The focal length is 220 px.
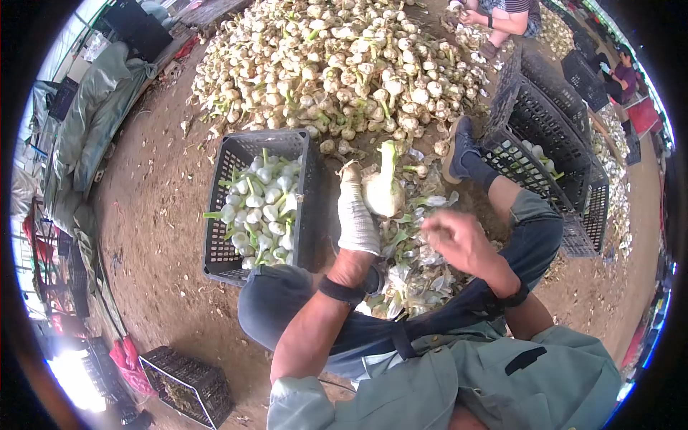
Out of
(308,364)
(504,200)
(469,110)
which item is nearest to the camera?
(308,364)

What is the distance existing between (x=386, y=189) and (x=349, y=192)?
1.94 inches

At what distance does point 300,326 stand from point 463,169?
2.170ft

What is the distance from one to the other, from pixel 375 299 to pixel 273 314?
0.46m

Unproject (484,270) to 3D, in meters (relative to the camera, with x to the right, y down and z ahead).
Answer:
(0.198, 0.090, 0.262)

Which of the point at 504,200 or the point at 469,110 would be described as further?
the point at 469,110

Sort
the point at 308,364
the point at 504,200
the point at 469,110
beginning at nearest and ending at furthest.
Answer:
the point at 308,364
the point at 504,200
the point at 469,110

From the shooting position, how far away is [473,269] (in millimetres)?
267

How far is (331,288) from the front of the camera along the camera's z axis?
0.960 feet

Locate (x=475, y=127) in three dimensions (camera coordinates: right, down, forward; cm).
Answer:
(54.4, -33.6, 77.1)

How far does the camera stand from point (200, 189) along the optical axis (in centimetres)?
82.1

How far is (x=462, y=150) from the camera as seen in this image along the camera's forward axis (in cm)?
66.6

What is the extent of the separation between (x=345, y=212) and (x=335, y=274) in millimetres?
86

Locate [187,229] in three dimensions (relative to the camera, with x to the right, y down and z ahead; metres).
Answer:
(-0.715, 0.098, 0.798)

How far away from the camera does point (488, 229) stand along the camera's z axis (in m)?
0.73

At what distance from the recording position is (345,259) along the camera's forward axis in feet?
0.96

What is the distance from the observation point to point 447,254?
0.29m

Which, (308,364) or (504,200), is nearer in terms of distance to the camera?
(308,364)

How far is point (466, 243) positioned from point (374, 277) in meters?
0.39

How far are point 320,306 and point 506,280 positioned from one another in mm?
278

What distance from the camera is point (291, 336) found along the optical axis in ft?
0.88

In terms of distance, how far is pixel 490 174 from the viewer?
0.57 meters
